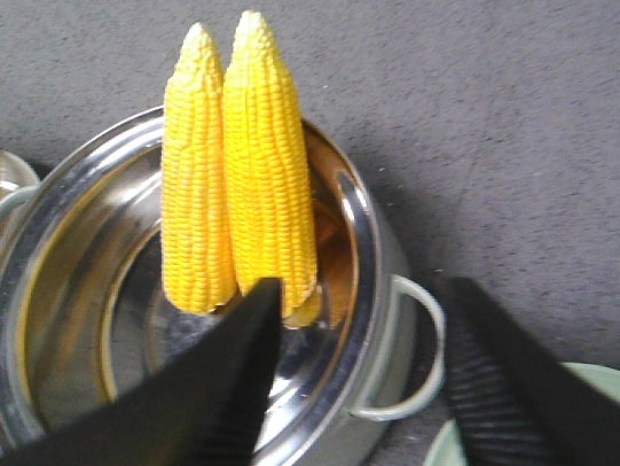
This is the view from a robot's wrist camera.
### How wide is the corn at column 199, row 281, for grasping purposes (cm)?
Around 3.7 cm, I'd say.

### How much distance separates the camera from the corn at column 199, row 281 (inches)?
That's 13.9 in.

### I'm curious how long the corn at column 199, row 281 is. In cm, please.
My estimate is 16.8 cm.

